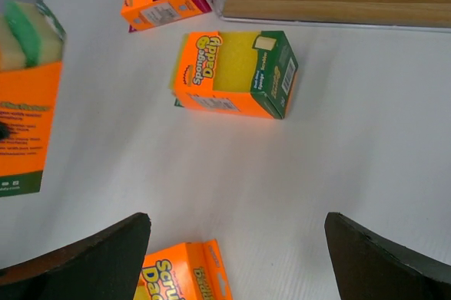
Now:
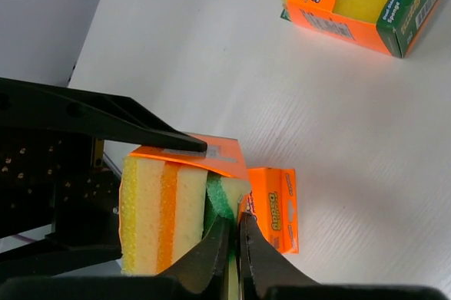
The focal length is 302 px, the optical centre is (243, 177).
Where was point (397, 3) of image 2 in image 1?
[261, 74]
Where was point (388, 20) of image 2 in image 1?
[258, 88]
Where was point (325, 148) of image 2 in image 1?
[240, 211]
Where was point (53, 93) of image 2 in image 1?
moved
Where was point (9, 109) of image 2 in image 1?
moved
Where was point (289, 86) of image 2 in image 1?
[194, 162]
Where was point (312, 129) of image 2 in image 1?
[223, 196]
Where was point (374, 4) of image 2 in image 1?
[245, 78]
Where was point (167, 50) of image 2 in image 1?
[70, 153]
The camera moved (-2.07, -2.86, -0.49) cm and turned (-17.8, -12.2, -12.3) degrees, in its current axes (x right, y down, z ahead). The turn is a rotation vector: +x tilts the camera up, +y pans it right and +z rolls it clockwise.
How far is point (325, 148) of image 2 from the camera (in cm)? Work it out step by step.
Match in image 1: (240, 211)
Lens distortion: small
With the camera's turn undone = (240, 211) rotated by (17.8, 12.2, 12.3) degrees = (308, 122)
Disparity in y = 122 - 148 = -26 px
Pixels from centre = 122 - 177 = -55 px
Depth = (focal length * move down - pixels from centre * move ahead) / disparity = (302 * (-2.86) - (-55) * (-0.49)) / (-26) = (-863.72 - 26.95) / (-26) = -890.67 / (-26) = 34.3 cm
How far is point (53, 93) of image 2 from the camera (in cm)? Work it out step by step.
Match in image 1: it moved, so can't triangulate
Depth by eye ~ 15.8 cm
